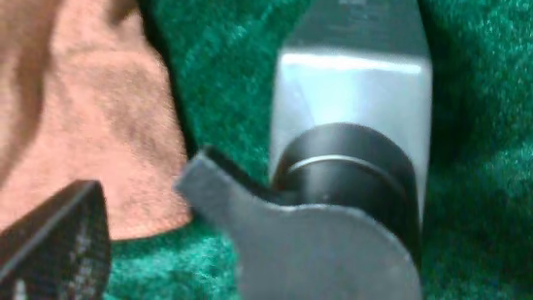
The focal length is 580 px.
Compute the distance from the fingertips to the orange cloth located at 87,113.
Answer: Approx. 135 millimetres
